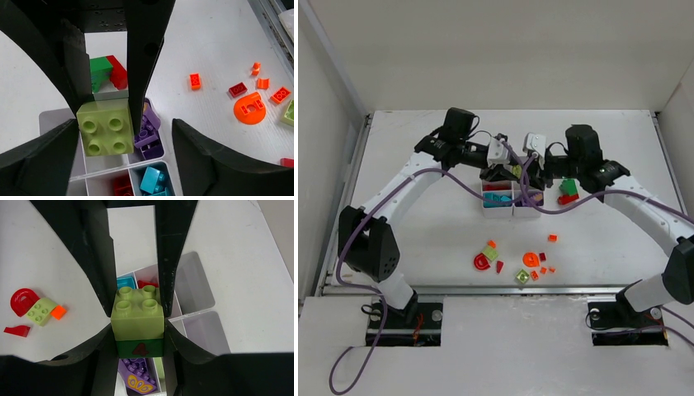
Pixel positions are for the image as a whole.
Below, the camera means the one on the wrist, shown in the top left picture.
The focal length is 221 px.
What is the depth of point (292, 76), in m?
0.354
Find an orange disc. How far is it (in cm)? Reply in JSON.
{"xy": [248, 109], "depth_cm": 35.4}
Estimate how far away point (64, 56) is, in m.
0.123
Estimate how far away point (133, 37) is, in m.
0.105
